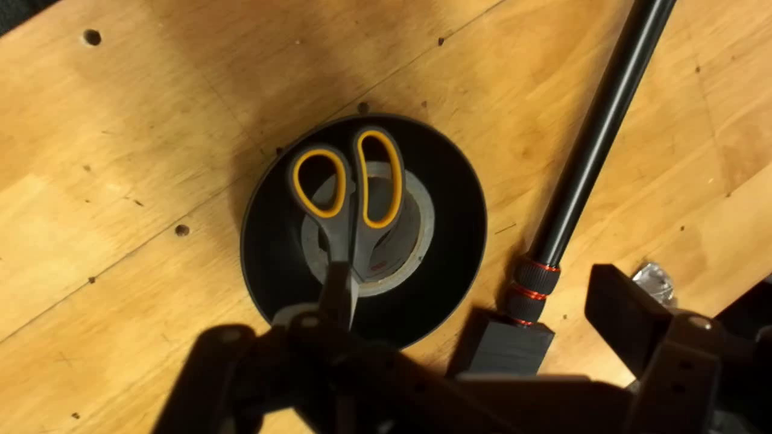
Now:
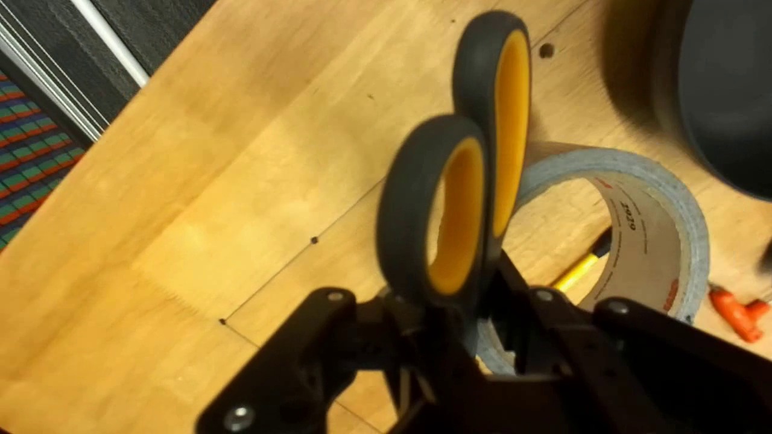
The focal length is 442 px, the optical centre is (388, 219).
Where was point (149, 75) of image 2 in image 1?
out of view
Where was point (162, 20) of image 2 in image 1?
out of view
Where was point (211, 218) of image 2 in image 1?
out of view
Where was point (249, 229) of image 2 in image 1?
out of view
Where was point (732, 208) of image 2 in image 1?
hidden
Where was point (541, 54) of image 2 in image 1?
[177, 232]
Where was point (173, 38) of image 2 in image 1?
out of view
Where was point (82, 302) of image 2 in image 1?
out of view
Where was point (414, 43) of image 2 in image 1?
[46, 216]
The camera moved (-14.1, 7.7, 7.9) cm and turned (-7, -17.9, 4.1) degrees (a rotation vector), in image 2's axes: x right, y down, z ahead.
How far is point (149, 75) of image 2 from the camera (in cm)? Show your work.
Same point in image 1: out of view, so can't triangulate
Depth ≈ 110.6 cm
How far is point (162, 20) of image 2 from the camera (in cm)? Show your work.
Same point in image 1: out of view, so can't triangulate
Depth ≈ 105.9 cm
